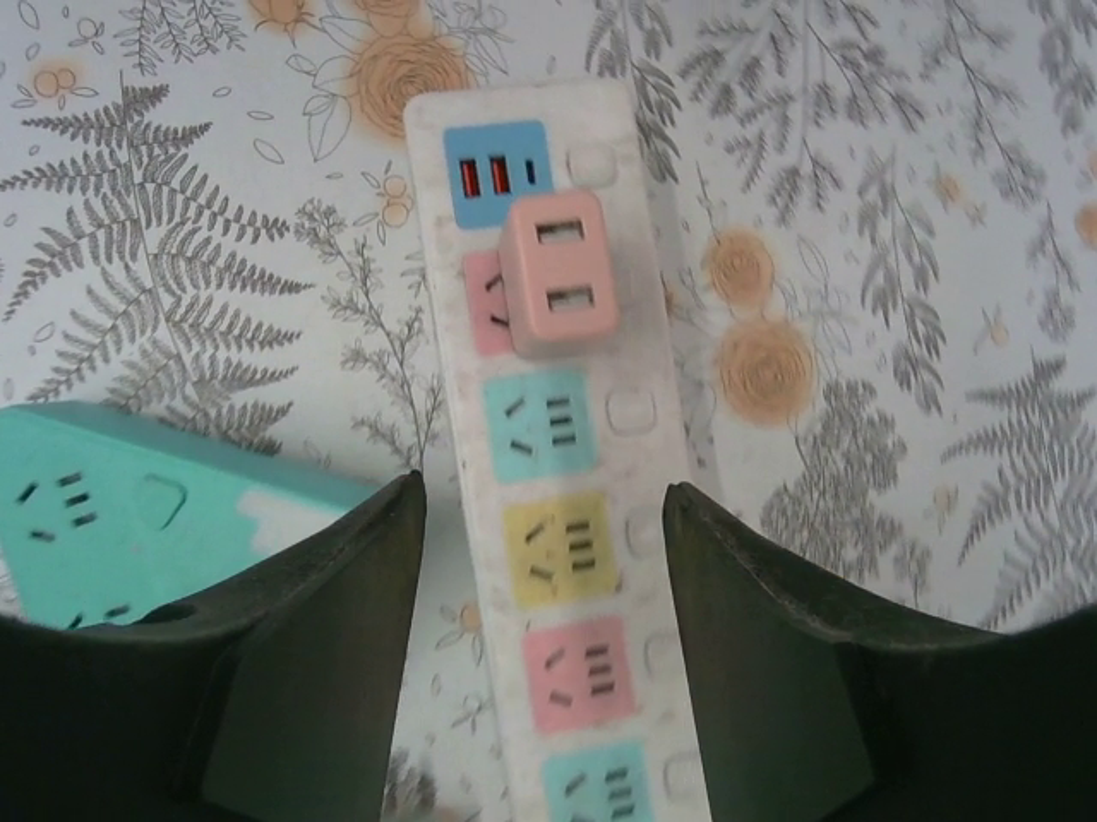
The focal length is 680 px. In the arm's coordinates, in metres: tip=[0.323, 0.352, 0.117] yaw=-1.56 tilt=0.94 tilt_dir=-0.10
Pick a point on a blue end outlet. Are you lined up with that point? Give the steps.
Blue end outlet: at (497, 163)
Where the gripper would land if lowered vertically: (515, 481)
Error right in the image ≈ -0.007 m
Error up in the image ≈ 0.105 m
Image right, in the arm's axes = (cos(yaw), sin(yaw)) = (cos(-1.56), sin(-1.56)) = (0.011, -1.000)
Image up, in the arm's axes = (-sin(yaw), cos(yaw)) = (1.000, 0.011)
Move = error right * image right + error up * image up = -0.007 * (0.011, -1.000) + 0.105 * (1.000, 0.011) = (0.105, 0.008) m
New position = tip + move = (0.323, 0.352) + (0.105, 0.008) = (0.428, 0.360) m
Distance to move = sqrt(0.105^2 + 0.008^2) = 0.105 m
Lined up (within 0.02 m)? 0.105 >= 0.02, so no
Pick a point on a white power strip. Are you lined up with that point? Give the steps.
White power strip: at (569, 444)
Where the gripper would land if lowered vertically: (515, 481)
Error right in the image ≈ 0.017 m
Error up in the image ≈ 0.013 m
Image right, in the arm's axes = (cos(yaw), sin(yaw)) = (cos(-1.56), sin(-1.56)) = (0.011, -1.000)
Image up, in the arm's axes = (-sin(yaw), cos(yaw)) = (1.000, 0.011)
Move = error right * image right + error up * image up = 0.017 * (0.011, -1.000) + 0.013 * (1.000, 0.011) = (0.013, -0.017) m
New position = tip + move = (0.323, 0.352) + (0.013, -0.017) = (0.336, 0.335) m
Distance to move = sqrt(0.013^2 + (-0.017)^2) = 0.021 m
Lined up (within 0.02 m)? 0.021 >= 0.02, so no
